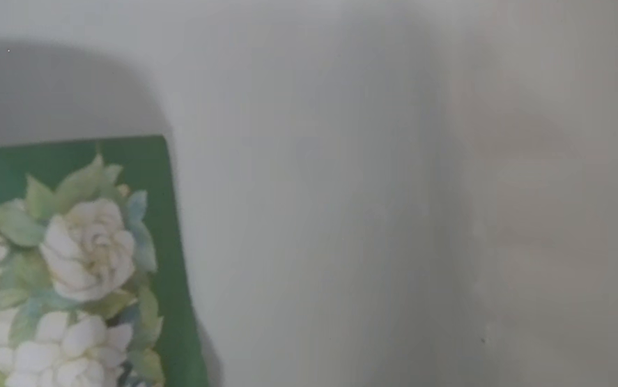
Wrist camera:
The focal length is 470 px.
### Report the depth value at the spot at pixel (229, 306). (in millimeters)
Roughly 93 millimeters.

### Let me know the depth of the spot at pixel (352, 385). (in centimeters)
Approximately 9.5 centimeters.

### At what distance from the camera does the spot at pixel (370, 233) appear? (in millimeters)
The depth is 91 millimeters.

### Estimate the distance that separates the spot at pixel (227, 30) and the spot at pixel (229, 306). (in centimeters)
I'd say 4.8 centimeters.

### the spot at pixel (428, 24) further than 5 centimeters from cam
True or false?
true

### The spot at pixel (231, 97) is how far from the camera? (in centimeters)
About 8.6 centimeters.

